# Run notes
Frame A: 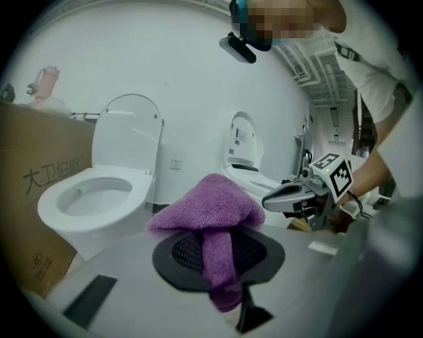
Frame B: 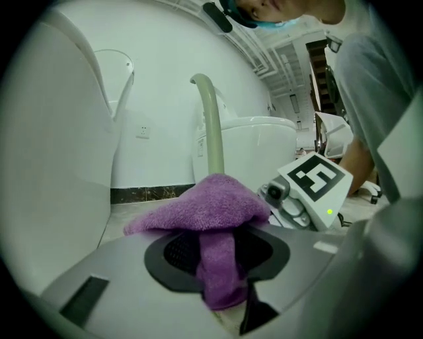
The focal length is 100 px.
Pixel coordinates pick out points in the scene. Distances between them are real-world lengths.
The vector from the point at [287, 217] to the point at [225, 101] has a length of 110.2 cm.
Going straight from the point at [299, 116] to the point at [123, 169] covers 534.0 cm.
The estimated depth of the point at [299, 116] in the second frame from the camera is 312.0 cm.
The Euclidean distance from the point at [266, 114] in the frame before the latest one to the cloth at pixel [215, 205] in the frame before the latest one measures 137.8 cm.
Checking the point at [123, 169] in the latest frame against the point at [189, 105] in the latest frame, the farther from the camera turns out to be the point at [189, 105] in the latest frame.
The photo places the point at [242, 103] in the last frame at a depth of 127.0 cm.
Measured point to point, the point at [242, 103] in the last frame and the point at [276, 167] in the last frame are 131.1 cm apart.
